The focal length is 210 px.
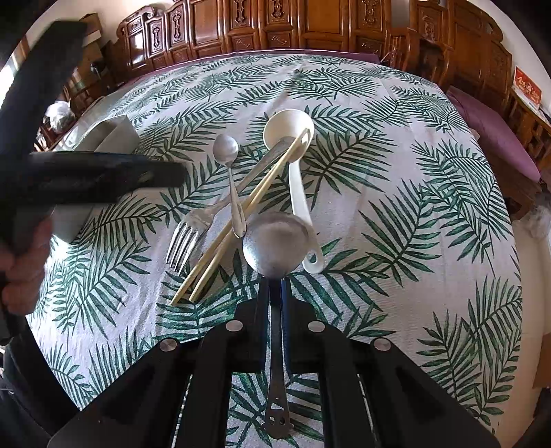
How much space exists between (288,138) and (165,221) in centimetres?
14.9

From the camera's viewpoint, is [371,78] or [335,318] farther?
[371,78]

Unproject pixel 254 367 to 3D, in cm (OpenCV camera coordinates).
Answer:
(-0.7, 4.9, 6.6)

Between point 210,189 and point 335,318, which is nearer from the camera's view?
point 335,318

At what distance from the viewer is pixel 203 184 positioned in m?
0.20

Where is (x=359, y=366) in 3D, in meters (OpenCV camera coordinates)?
(0.032, 0.051, 0.064)

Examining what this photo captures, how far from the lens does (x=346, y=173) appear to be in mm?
190

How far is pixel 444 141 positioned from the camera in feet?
0.69

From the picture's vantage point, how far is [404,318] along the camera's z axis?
0.12 metres

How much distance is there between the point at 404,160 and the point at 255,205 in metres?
0.17

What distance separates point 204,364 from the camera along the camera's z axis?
5.7 cm

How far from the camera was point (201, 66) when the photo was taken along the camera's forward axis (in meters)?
0.46

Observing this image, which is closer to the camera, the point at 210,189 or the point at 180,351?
the point at 180,351

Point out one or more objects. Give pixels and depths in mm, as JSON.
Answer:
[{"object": "dull brushed-metal fork", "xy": [193, 227], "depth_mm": 168}, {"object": "shinier small metal spoon", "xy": [226, 148], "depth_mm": 217}, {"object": "smooth white plastic ladle", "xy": [288, 128], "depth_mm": 205}]

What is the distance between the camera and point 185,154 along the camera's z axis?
23.1cm

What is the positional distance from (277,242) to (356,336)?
0.08 m

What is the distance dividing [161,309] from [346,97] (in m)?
0.36

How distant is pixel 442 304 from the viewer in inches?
4.77
